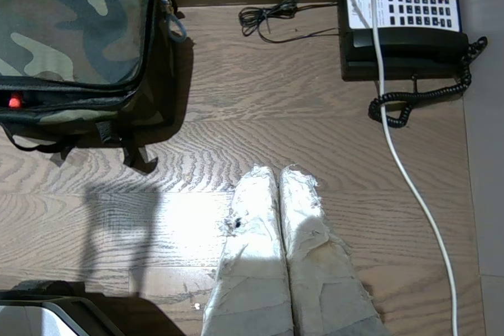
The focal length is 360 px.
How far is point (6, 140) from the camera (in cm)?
67.0
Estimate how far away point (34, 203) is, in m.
0.651
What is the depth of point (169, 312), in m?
0.617
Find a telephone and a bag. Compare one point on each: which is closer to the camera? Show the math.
Telephone: pixel (423, 38), depth ≈ 59.0 cm
Bag: pixel (54, 64), depth ≈ 50.0 cm
Depths: 50.0 < 59.0
Closer: bag
